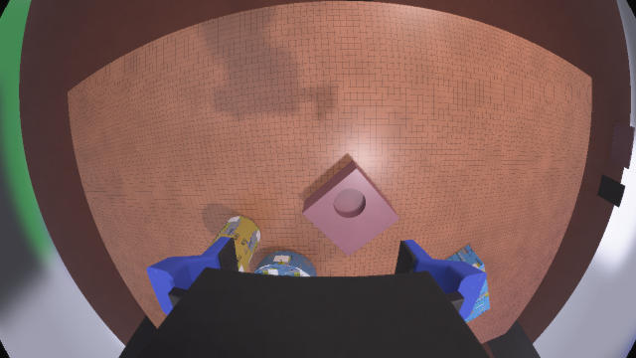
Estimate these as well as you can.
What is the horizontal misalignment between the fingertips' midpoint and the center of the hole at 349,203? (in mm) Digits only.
65
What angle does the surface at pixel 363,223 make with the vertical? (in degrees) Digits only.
90
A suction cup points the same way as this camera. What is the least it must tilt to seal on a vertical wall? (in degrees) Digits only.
71
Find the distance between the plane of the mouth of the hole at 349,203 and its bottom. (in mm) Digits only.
13
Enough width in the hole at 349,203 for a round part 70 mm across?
Nope
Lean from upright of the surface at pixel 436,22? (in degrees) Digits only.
90
